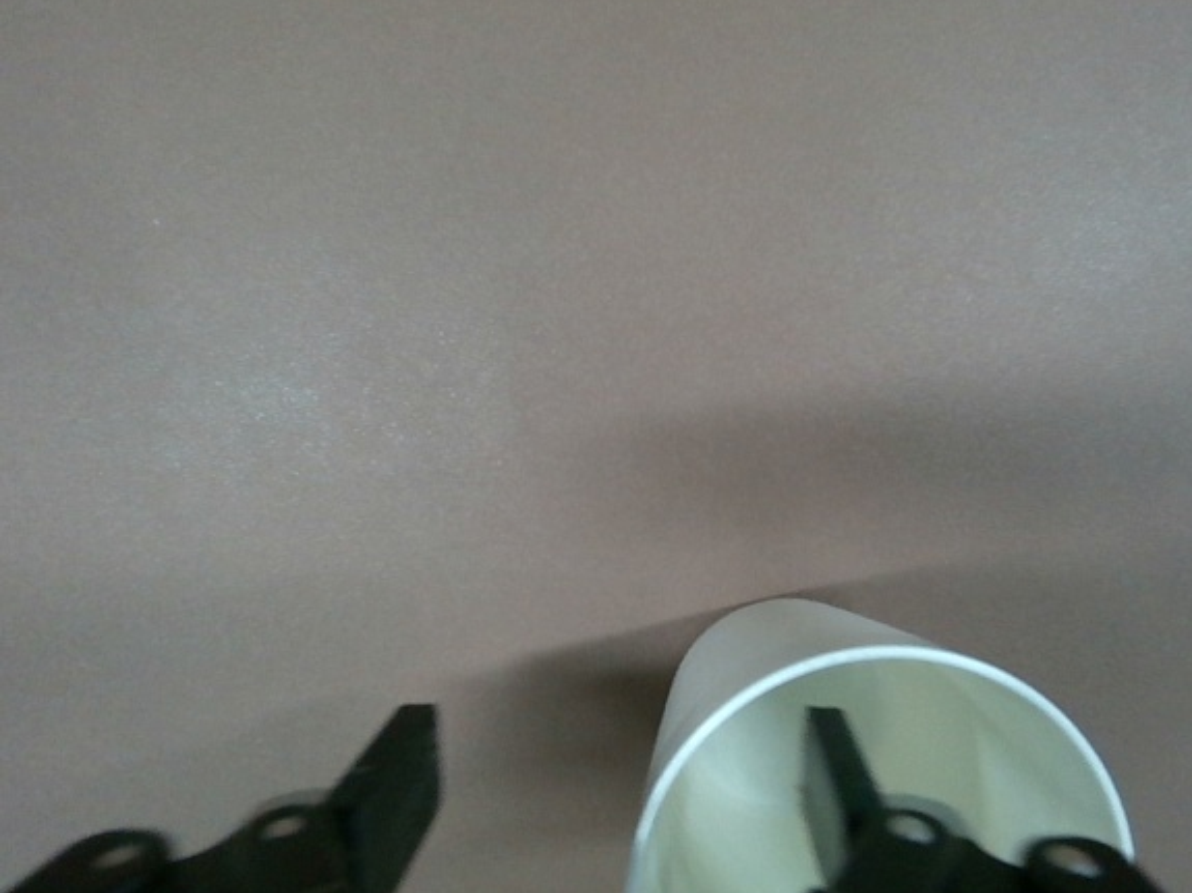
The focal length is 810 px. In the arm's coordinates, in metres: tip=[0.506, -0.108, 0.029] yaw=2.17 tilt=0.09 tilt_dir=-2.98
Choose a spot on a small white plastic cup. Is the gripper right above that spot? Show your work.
Small white plastic cup: pixel (960, 738)
Going straight down, the gripper lands at: (619, 766)
Offset right in the image ≈ 0.082 m
Offset up in the image ≈ -0.006 m (measured in the arm's xy plane; from this camera angle, the point appears above the landing spot)
Image right, in the arm's axes = (cos(yaw), sin(yaw)) = (cos(2.17), sin(2.17)) = (-0.564, 0.826)
Image up, in the arm's axes = (-sin(yaw), cos(yaw)) = (-0.826, -0.564)
Move = offset right · image right + offset up · image up = 0.082 · (-0.564, 0.826) + (-0.006) · (-0.826, -0.564) = (-0.041, 0.071) m
Target = tip + move = (0.506, -0.108) + (-0.041, 0.071) = (0.465, -0.037) m
Length of the move = √((-0.041)² + 0.071²) = 0.082 m
Lined up (within 0.02 m)? 0.082 ≥ 0.02, so no
